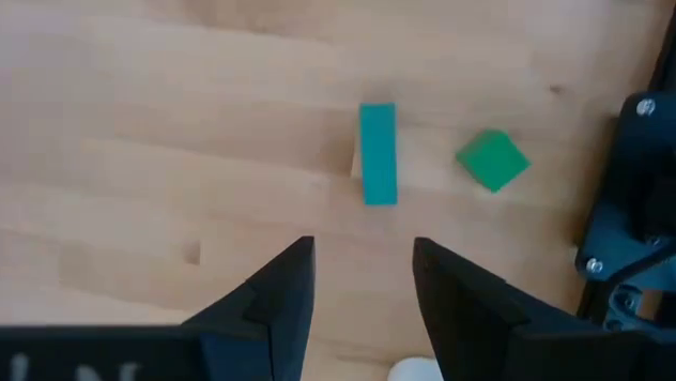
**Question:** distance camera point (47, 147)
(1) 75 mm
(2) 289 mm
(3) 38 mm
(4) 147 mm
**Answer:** 2

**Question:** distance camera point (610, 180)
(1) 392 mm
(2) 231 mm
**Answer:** 2

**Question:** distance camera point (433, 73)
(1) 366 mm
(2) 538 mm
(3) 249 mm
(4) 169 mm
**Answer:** 3

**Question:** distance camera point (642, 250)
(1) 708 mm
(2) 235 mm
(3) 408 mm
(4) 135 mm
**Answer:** 2

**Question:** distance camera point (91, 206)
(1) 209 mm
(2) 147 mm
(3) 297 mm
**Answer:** 3

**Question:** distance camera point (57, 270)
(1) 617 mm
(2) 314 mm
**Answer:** 2

